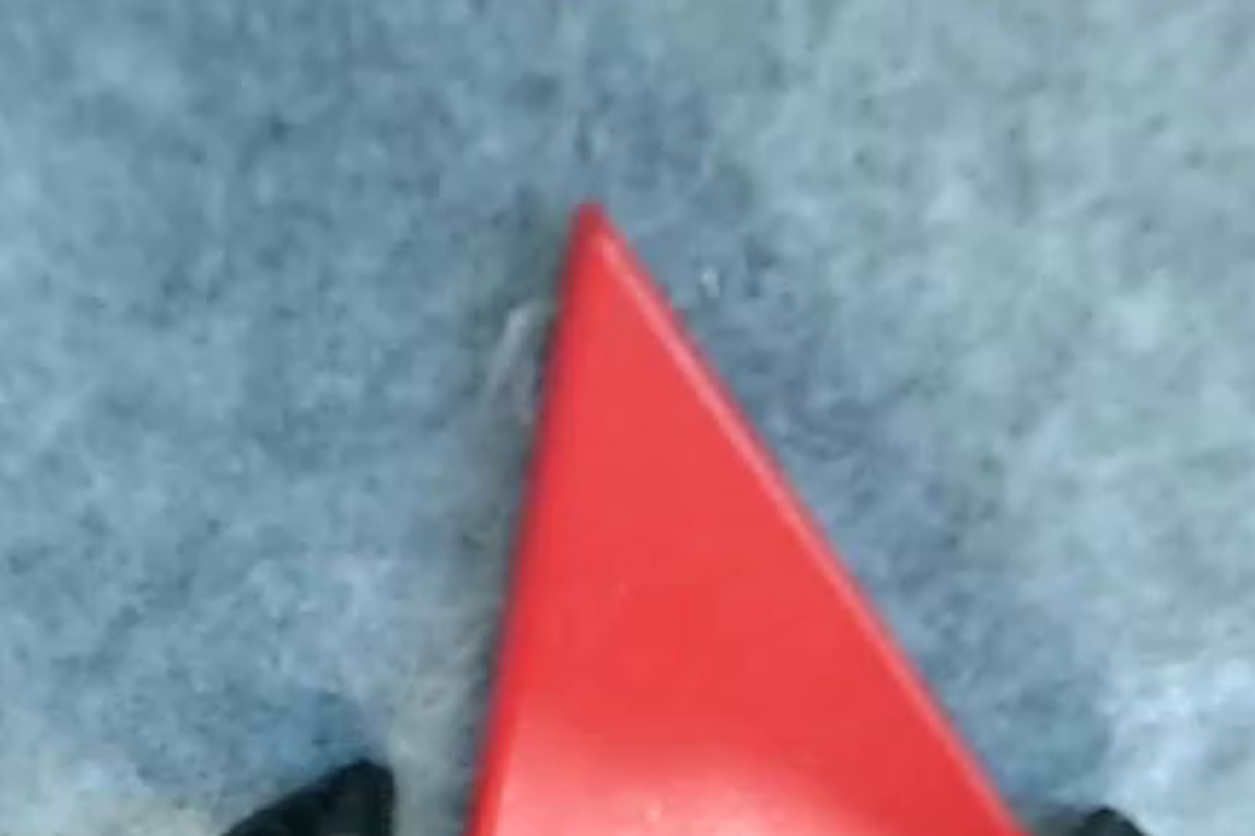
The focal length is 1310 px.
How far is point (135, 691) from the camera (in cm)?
11.3
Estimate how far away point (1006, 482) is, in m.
0.106
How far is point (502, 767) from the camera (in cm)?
10.6
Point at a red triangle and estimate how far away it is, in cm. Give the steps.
Position in the image: (735, 822)
Endpoints: (490, 723), (1006, 813)
Apparent span = √((1006 − 490)² + (813 − 723)²) = 524 px
True span ≈ 4.4 cm
Depth = focal length × true span ÷ apparent span = 1310 × 4.4 ÷ 524 = 11.0 cm
